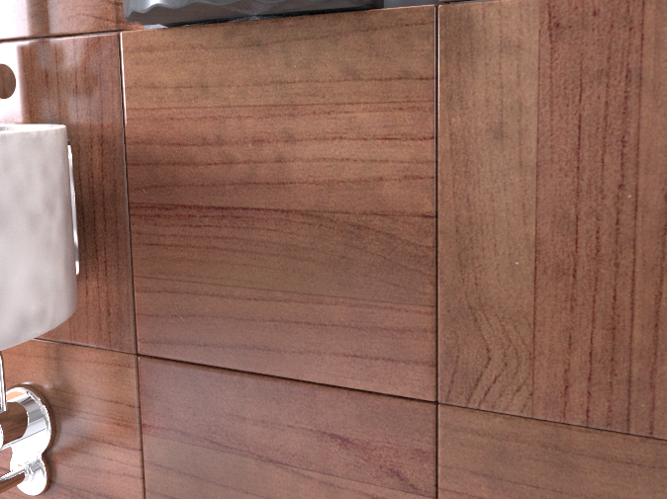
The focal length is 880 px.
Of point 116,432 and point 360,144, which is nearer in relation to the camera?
point 360,144

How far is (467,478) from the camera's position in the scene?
0.72 metres

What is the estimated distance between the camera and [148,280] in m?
0.85

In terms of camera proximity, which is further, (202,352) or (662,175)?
(202,352)

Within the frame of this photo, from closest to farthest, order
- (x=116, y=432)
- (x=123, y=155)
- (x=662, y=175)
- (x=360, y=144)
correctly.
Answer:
(x=662, y=175) < (x=360, y=144) < (x=123, y=155) < (x=116, y=432)

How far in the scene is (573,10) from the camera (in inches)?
24.7

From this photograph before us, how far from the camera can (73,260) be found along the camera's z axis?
0.78 metres

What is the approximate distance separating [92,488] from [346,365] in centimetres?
36

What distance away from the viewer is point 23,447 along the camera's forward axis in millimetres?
954

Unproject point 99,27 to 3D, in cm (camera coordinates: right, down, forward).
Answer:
(-22, -21, 82)

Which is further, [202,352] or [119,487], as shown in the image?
[119,487]

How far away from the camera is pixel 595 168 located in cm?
64

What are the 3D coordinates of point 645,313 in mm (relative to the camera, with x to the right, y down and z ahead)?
(220, 45, 639)

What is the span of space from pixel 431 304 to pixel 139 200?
1.01 ft

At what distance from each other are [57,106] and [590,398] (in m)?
0.57

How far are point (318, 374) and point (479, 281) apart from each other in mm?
174

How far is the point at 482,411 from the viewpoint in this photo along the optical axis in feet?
2.33

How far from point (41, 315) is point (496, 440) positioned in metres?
0.38

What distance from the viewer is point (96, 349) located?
894 millimetres

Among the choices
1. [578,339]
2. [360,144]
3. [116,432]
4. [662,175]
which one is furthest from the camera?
[116,432]

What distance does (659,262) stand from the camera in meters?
0.63

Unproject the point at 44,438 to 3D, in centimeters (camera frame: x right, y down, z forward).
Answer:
(-31, 21, 94)

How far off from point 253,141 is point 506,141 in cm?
22
